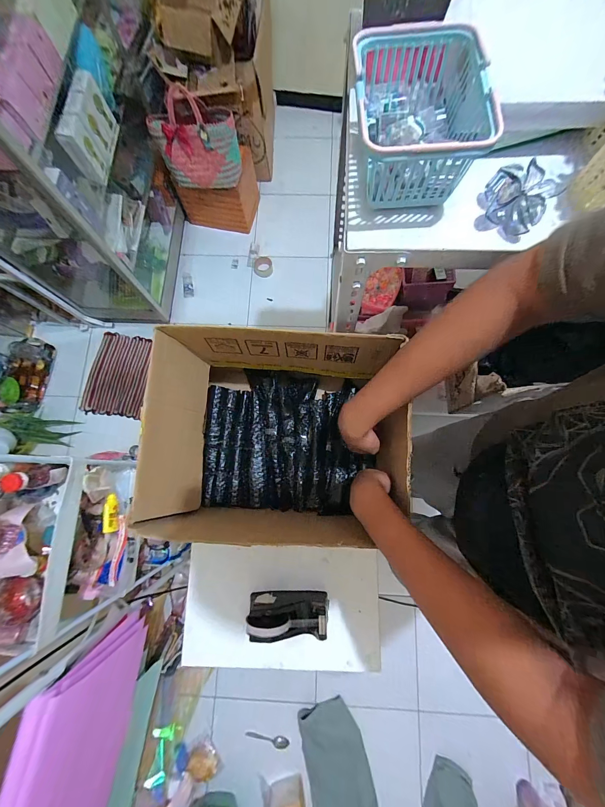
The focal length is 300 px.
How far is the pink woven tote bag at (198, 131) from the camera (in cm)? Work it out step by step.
Edge pixels: (183, 86), (183, 188)
Real size across the line of sight ≈ 42.8 cm
Apparent size = 188 − 86 = 102 px
Distance = focal length × real size ÷ apparent size = 300 × 42.8 ÷ 102 = 125.9 cm
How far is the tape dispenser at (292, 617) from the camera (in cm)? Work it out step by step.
Edge pixels: (246, 617), (327, 617)
Real size across the line of sight ≈ 15.8 cm
Apparent size = 327 − 246 = 81 px
Distance = focal length × real size ÷ apparent size = 300 × 15.8 ÷ 81 = 58.5 cm
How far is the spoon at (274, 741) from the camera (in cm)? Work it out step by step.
Edge pixels: (245, 736), (289, 742)
Real size across the line of sight ≈ 17.5 cm
Apparent size = √((289 − 245)² + (742 − 736)²) = 44 px
Distance = focal length × real size ÷ apparent size = 300 × 17.5 ÷ 44 = 119.3 cm
